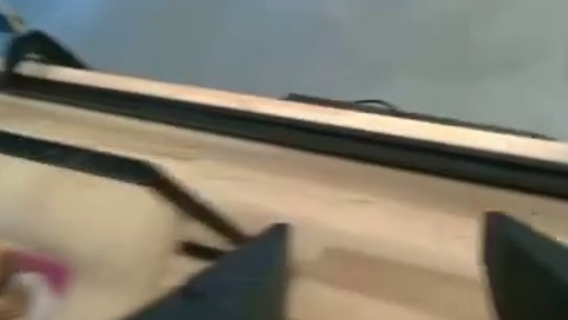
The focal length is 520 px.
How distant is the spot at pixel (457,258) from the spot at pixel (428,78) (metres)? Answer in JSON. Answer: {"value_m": 1.2}
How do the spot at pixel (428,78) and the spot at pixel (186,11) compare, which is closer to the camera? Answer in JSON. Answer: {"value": "spot at pixel (428,78)"}
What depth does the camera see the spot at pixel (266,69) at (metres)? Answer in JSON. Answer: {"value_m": 1.7}
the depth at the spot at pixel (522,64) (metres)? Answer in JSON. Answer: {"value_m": 1.4}
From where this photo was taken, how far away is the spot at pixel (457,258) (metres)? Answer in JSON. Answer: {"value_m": 0.3}
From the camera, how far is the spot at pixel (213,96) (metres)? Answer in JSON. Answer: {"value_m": 0.5}
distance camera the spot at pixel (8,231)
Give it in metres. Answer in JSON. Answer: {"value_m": 0.3}
